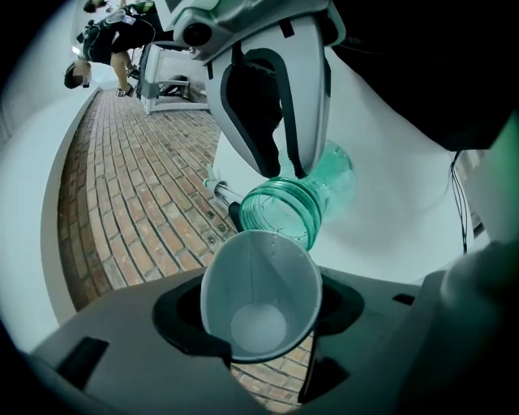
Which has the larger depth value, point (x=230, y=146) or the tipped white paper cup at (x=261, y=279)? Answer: Point (x=230, y=146)
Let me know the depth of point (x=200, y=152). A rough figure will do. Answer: 70 cm
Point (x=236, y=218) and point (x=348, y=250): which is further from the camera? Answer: Point (x=236, y=218)
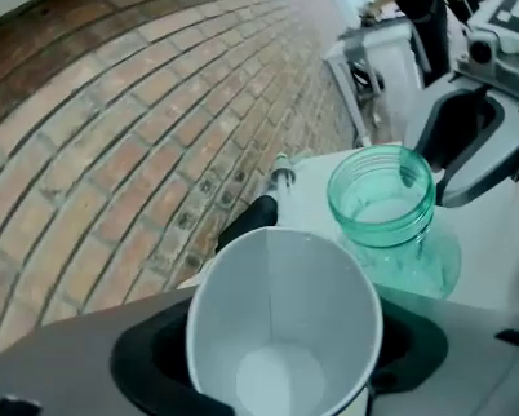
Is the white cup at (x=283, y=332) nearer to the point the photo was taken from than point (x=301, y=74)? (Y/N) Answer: Y
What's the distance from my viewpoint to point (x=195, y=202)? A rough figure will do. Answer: 43 cm
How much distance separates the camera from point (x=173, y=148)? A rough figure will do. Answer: 39 cm
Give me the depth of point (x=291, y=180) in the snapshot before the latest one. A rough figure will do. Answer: 8 cm
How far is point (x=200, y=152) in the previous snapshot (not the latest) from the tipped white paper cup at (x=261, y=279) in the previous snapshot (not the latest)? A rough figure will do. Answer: 81 cm
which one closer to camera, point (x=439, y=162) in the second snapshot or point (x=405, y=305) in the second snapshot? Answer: Point (x=405, y=305) in the second snapshot
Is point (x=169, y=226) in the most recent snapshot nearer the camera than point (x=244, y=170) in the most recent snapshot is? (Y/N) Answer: Y
